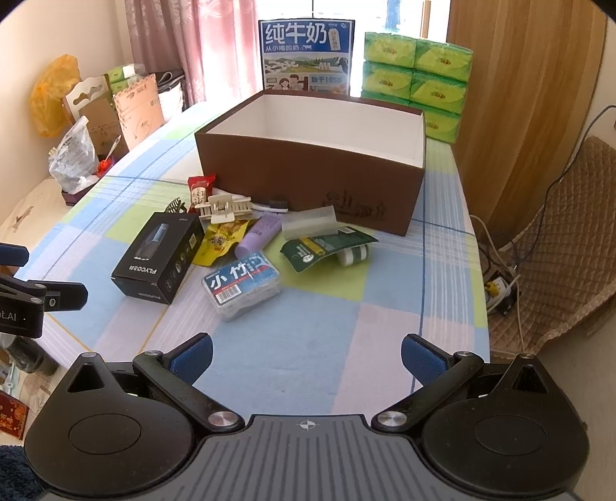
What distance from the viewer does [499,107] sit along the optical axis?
1.899ft

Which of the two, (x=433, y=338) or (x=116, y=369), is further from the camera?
(x=433, y=338)

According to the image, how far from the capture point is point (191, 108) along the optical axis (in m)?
0.789

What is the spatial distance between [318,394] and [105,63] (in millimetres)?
2396

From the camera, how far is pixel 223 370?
277 mm

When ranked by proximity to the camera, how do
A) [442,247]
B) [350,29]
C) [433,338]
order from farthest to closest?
1. [350,29]
2. [442,247]
3. [433,338]

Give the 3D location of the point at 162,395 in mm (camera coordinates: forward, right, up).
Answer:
(66, -39, -35)

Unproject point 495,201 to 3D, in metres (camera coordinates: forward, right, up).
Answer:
(0.808, 0.639, 0.221)

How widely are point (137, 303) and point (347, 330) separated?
0.267 m

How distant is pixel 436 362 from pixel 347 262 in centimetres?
26.4

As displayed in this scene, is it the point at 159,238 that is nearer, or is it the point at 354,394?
the point at 354,394

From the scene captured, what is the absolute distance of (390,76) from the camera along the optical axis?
0.564 meters

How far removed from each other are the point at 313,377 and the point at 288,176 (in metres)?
0.269

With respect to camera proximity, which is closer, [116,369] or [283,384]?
[116,369]

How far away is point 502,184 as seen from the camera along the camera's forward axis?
2.472 feet

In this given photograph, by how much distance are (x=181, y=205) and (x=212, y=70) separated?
1559 mm

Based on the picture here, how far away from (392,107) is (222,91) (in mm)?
1504

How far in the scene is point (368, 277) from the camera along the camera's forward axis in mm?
358

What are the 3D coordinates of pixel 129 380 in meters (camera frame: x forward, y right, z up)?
(0.075, -0.057, -0.037)

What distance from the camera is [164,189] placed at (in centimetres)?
49.6

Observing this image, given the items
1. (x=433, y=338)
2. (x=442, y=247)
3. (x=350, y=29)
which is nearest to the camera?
(x=433, y=338)

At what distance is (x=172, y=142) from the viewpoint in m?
0.631

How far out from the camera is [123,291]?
0.324 meters
